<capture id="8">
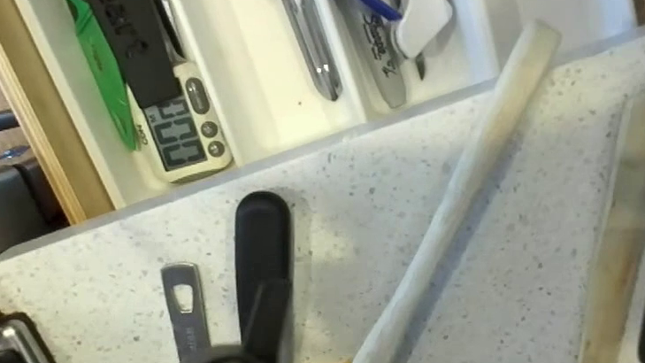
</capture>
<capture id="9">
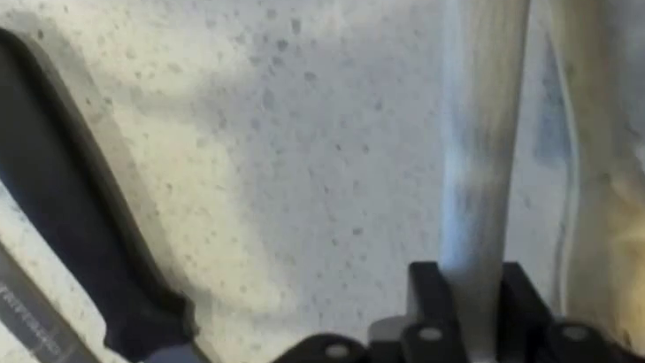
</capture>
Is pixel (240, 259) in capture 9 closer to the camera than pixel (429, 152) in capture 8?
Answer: yep
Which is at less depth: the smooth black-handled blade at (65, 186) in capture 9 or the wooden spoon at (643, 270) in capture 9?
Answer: the smooth black-handled blade
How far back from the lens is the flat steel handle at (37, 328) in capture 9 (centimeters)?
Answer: 25.9 centimetres
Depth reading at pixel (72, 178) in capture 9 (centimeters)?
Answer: 22.6 centimetres
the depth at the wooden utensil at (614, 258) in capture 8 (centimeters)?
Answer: 35.0 centimetres
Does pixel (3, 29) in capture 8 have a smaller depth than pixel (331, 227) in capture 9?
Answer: nope
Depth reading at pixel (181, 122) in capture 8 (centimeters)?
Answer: 49.2 centimetres
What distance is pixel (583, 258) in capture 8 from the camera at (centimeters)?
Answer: 36.1 centimetres
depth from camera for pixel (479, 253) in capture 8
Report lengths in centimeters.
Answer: 36.1 centimetres
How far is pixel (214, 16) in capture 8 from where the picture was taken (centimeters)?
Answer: 48.3 centimetres
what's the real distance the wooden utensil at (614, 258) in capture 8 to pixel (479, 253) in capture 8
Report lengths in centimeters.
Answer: 7.3 centimetres
